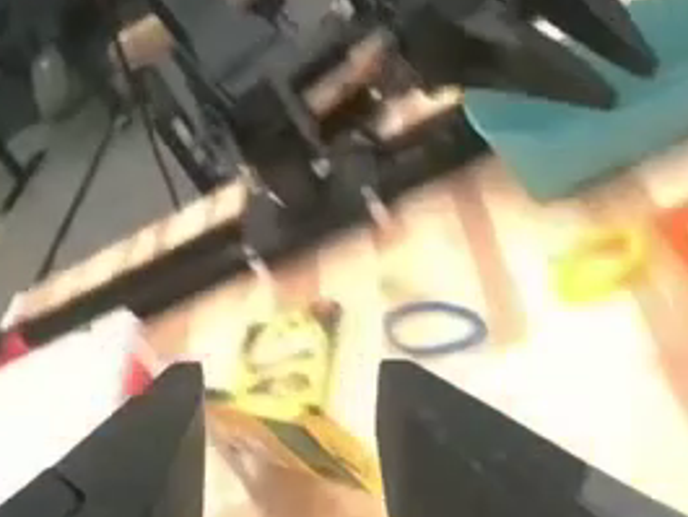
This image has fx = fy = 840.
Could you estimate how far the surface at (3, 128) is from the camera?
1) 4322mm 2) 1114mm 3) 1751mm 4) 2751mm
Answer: 1
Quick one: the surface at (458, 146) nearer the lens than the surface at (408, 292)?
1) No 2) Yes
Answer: 1
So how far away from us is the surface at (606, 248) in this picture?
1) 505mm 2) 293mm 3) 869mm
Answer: 1
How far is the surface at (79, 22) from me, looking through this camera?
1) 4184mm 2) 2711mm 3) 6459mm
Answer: 1
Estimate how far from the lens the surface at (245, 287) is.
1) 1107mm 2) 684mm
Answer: 2
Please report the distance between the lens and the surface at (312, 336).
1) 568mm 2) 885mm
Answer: 1
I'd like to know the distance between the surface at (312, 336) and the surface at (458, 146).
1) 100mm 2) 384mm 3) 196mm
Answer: 3
